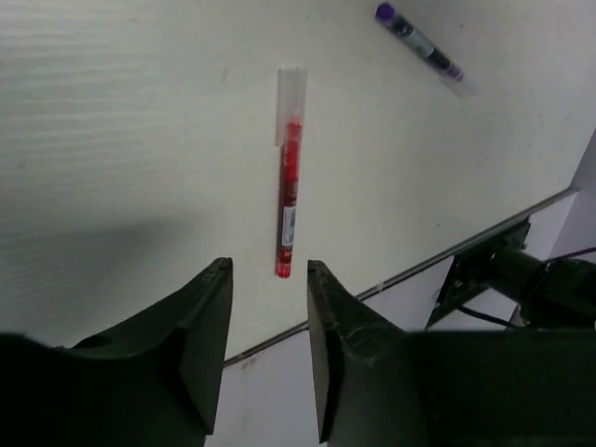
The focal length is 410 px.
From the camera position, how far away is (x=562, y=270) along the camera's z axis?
0.47m

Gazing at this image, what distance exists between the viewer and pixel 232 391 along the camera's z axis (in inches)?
12.44

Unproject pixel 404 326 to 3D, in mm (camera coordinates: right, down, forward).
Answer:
(126, 122, 484)

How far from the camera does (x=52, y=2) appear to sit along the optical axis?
14.3cm

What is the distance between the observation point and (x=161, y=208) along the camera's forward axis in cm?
20.9

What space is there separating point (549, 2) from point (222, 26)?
1.110ft

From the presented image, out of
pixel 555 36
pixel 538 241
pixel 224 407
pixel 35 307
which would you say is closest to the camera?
pixel 35 307

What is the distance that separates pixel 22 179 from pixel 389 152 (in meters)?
0.24

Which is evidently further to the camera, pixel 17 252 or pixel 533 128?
pixel 533 128

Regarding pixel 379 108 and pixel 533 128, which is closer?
pixel 379 108

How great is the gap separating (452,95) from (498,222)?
0.870ft

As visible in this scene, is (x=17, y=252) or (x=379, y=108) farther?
(x=379, y=108)

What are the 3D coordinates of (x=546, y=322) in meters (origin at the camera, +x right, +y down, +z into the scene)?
(0.282, 0.112, 0.465)

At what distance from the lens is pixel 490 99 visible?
0.38m

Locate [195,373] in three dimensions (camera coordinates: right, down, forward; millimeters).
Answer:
(-25, 36, 96)

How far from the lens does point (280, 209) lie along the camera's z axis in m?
0.27

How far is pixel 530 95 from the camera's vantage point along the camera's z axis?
1.421ft

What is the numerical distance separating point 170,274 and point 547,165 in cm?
54.6

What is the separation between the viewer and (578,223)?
0.73 metres

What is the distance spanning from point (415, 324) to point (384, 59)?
341 millimetres

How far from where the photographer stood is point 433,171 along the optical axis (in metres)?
0.37

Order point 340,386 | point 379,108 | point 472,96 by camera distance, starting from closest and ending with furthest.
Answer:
point 340,386
point 379,108
point 472,96

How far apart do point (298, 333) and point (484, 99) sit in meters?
0.27
